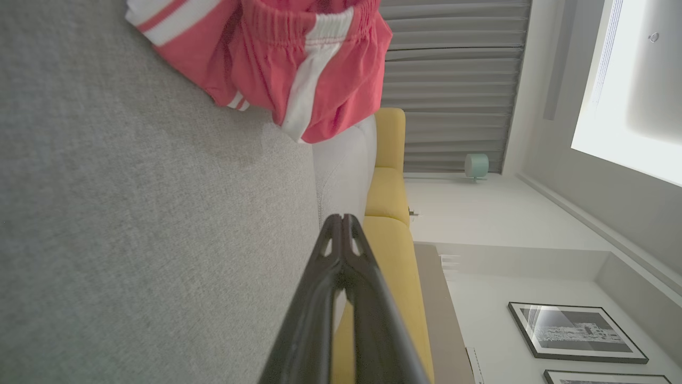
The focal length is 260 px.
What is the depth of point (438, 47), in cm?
316.4
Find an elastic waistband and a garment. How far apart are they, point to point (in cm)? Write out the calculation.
Elastic waistband: at (280, 27), depth ≈ 11.3 cm
Garment: at (285, 56), depth ≈ 12.8 cm
Offset in the image plane ≈ 0.5 cm
Depth offset = 12.8 - 11.3 = 1.5 cm
Distance = √(offset in the image plane² + depth offset²) = √(0.5² + 1.5²) = 1.6 cm
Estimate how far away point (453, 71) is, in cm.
324.7
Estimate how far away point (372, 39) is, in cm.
14.4
